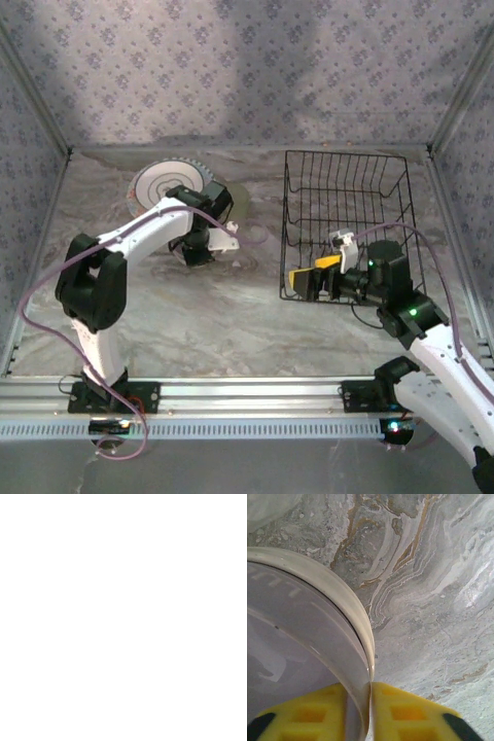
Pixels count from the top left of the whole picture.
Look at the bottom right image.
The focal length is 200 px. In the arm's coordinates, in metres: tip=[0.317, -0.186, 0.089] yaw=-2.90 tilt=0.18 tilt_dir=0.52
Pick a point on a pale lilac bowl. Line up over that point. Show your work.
Pale lilac bowl: at (266, 649)
Spot straight below the gripper: (358, 693)
Error right in the picture ≈ -0.064 m
Error up in the picture ≈ -0.002 m
Picture right, in the arm's axes = (cos(yaw), sin(yaw)) = (cos(-2.90), sin(-2.90)) = (-0.971, -0.239)
Picture up, in the arm's axes = (-sin(yaw), cos(yaw)) = (0.239, -0.971)
Move = error right × picture right + error up × picture up = -0.064 × (-0.971, -0.239) + (-0.002) × (0.239, -0.971) = (0.062, 0.017) m
Target = tip + move = (0.317, -0.186) + (0.062, 0.017) = (0.379, -0.169) m
Distance to move = √(0.062² + 0.017²) = 0.064 m
Lined up before moving (within 0.02 m)? 0.064 ≥ 0.02, so no
